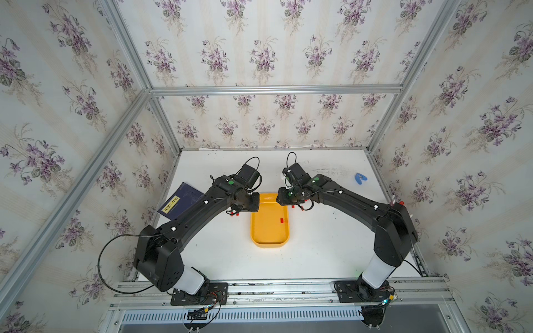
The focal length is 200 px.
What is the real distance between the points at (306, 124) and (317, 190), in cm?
65.1
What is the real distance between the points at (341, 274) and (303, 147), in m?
0.72
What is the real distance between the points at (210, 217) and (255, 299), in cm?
43.1
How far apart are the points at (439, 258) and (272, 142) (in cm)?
93.8
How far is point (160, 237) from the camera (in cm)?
45.2
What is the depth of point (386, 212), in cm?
47.8
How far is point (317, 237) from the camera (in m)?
0.89
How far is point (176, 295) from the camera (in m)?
0.73
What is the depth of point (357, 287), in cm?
73.7
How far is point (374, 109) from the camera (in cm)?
107.6
